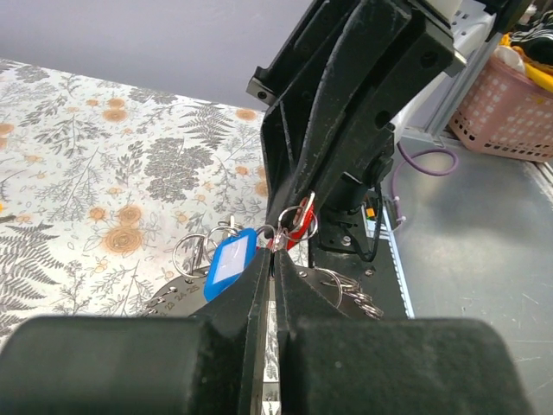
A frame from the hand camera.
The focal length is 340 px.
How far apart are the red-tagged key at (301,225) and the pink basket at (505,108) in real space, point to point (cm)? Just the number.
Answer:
70.2
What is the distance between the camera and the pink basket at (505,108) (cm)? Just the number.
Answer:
66.4
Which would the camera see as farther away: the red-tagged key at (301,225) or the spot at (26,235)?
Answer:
spot at (26,235)
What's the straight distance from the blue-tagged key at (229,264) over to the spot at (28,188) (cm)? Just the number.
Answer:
43.0
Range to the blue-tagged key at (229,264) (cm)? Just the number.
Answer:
14.1
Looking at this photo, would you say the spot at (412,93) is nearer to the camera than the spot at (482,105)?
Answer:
Yes.
